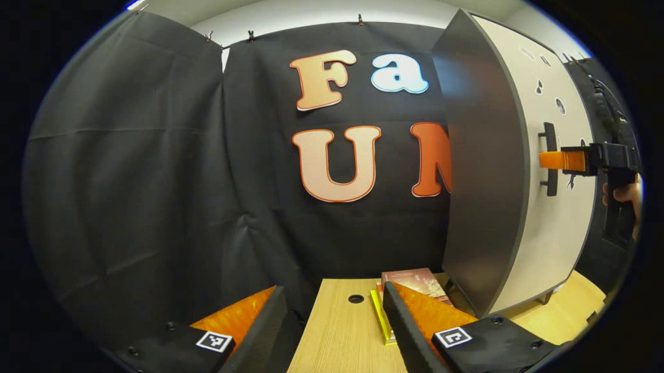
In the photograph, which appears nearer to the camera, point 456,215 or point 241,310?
point 241,310

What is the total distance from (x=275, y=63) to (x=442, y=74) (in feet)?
2.234

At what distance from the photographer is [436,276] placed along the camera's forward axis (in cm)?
71.8

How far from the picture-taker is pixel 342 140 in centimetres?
77.0

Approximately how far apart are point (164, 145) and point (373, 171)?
2.386 ft

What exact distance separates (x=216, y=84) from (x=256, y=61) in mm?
222

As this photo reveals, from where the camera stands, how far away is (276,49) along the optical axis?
0.744m

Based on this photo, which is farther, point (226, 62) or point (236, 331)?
point (226, 62)

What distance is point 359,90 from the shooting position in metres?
0.748

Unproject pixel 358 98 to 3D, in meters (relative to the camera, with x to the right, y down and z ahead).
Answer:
(0.102, -0.392, 0.749)

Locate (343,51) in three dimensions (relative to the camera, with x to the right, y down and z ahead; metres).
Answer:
(0.045, -0.672, 0.735)

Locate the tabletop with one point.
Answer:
[337, 353]

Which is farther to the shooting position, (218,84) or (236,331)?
(218,84)

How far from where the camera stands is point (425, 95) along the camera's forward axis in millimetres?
712

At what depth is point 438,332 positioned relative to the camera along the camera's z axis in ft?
0.207

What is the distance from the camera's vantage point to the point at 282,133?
80.9cm

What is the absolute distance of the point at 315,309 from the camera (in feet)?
2.023

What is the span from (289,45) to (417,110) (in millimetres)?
662
